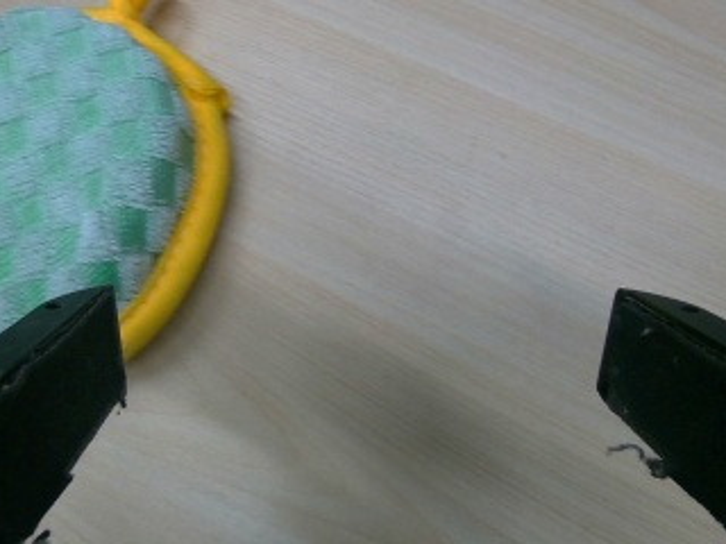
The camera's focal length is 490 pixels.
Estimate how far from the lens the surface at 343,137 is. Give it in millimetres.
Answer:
~158 mm
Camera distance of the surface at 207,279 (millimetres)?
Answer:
~147 mm
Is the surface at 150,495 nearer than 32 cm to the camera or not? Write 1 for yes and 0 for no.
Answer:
1
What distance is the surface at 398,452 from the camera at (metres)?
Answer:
~0.14 m
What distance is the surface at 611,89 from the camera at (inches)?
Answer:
~6 in
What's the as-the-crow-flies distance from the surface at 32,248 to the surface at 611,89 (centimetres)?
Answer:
~17 cm
